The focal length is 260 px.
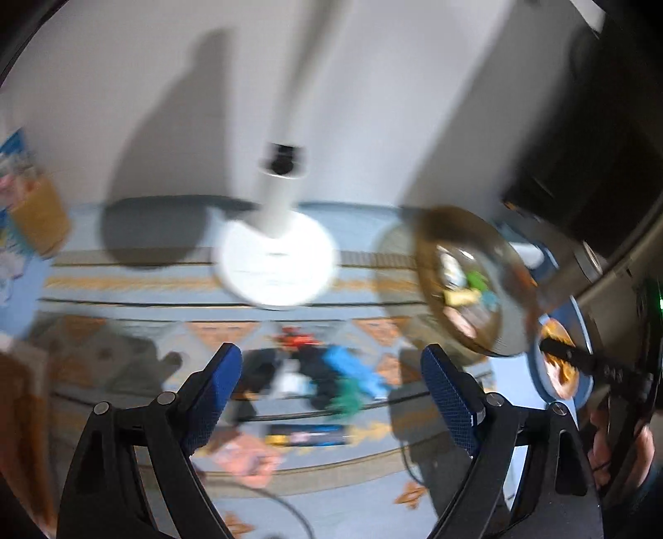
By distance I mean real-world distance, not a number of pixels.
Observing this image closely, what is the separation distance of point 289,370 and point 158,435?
202 mm

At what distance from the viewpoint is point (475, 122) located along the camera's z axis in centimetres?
28.0

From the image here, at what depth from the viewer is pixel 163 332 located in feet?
0.790

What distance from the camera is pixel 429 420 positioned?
262mm

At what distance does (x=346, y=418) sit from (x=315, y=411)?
0.035 metres

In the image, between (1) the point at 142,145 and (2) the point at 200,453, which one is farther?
(1) the point at 142,145

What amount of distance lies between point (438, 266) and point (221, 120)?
39.1 cm

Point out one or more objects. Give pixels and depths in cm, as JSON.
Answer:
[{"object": "pale blue cloth", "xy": [124, 299], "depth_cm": 24.3}, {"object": "plain white wall", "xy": [373, 104], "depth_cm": 26.2}]

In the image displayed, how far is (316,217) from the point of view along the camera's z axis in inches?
15.51

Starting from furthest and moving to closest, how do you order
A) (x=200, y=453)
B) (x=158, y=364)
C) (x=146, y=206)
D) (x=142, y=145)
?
1. (x=146, y=206)
2. (x=142, y=145)
3. (x=158, y=364)
4. (x=200, y=453)

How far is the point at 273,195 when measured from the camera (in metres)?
0.272

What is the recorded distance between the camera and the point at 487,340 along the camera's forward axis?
13.81 inches

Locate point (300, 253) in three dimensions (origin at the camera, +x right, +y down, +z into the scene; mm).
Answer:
(-37, -29, 329)

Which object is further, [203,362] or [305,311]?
[305,311]

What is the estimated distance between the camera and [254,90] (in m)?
0.227

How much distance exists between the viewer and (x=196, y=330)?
256mm

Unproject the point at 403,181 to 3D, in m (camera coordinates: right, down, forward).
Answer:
(0.120, -0.153, 0.378)

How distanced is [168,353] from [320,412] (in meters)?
0.177
